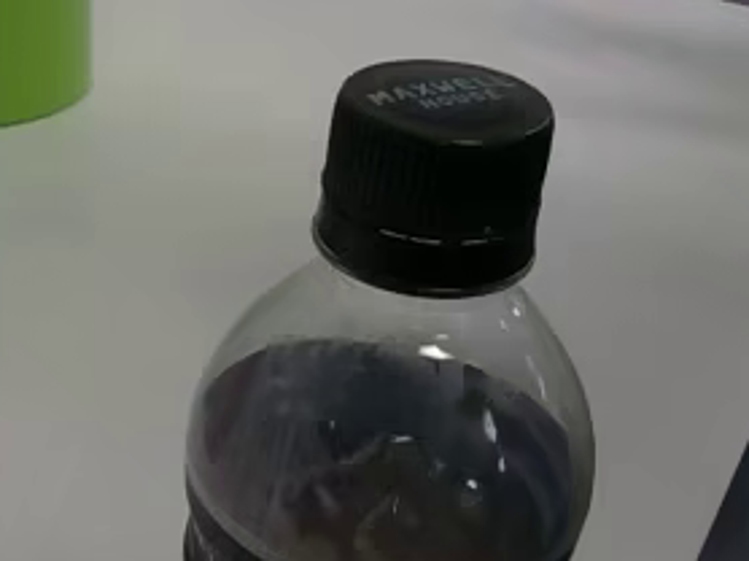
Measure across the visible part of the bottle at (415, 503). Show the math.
Real span ~ 6.4 cm
Opposite edges: (191, 496), (587, 509)
Span in pixels = sqrt((587 - 191)**2 + (509 - 496)**2) = 396 px
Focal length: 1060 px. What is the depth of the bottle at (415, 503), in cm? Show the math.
Depth = focal length * real span / span in pixels = 1060 * 6.4 / 396 = 17.1 cm
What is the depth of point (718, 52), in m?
0.71
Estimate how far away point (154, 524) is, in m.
0.33
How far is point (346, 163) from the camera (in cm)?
14.4
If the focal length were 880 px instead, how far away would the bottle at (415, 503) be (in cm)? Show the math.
Depth = focal length * real span / span in pixels = 880 * 6.4 / 396 = 14.2 cm
